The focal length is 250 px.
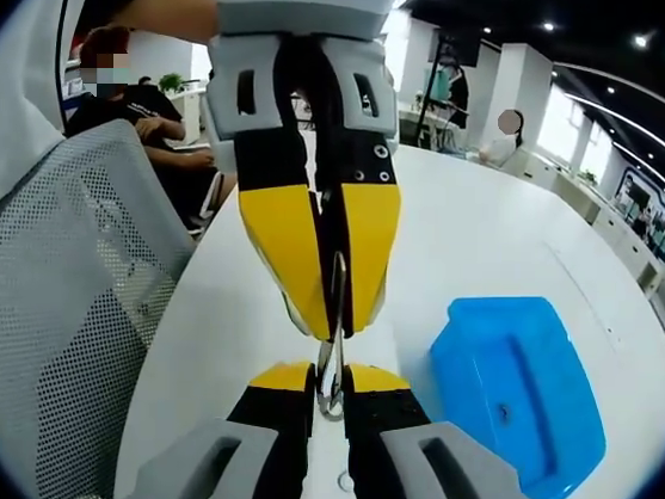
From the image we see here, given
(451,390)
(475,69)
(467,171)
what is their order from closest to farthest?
(451,390)
(467,171)
(475,69)

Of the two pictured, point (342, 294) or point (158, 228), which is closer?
point (342, 294)

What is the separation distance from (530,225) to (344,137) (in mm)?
546

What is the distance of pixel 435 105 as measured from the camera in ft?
5.248

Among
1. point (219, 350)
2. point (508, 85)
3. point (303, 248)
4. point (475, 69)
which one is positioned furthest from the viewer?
point (475, 69)

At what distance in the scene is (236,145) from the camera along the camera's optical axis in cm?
7.1

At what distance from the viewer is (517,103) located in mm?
2632

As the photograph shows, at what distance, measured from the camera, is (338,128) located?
82 millimetres

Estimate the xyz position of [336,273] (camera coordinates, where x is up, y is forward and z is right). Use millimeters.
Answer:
(-8, 78, 1)

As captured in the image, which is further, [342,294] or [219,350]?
[219,350]

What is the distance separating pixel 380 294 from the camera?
0.080 meters

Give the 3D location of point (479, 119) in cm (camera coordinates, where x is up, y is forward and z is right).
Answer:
(228.4, 347.8, 258.6)

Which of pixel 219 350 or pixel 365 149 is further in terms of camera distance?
pixel 219 350

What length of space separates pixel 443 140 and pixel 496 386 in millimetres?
2485

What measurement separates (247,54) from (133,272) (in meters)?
0.210

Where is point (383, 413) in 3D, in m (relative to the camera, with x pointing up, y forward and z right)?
(-0.052, 0.067, 0.016)

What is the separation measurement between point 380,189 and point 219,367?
155 mm

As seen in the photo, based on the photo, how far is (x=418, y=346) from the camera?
185mm

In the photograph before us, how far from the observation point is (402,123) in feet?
6.777

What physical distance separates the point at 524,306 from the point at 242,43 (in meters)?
0.263

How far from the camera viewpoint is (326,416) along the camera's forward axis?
5.35 inches

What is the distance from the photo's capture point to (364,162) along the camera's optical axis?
8.1 centimetres

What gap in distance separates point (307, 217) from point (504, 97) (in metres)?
4.635
